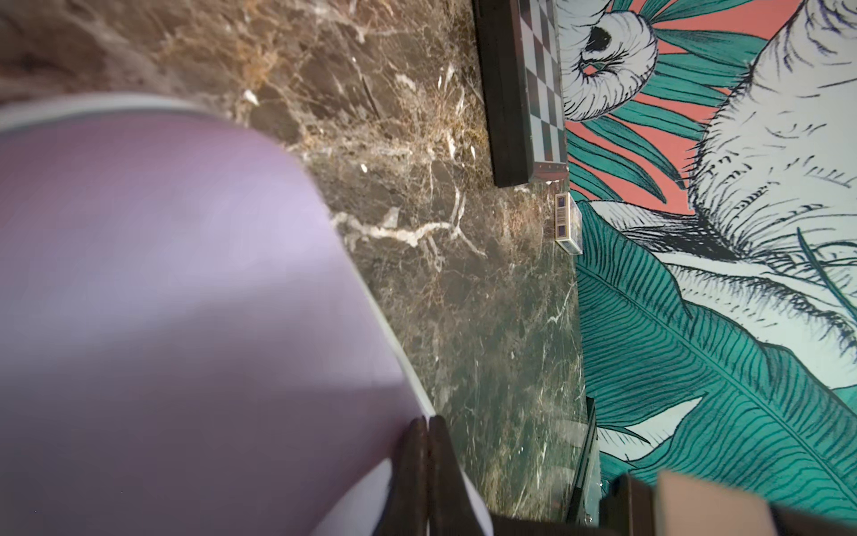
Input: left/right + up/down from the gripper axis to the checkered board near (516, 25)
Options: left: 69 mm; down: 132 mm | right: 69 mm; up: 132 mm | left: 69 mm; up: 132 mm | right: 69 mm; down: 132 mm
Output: right: 69 mm; up: 132 mm
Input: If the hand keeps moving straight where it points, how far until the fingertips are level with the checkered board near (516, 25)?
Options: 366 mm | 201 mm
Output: 201 mm
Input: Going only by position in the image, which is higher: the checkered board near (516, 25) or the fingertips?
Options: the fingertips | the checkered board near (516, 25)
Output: the checkered board near (516, 25)
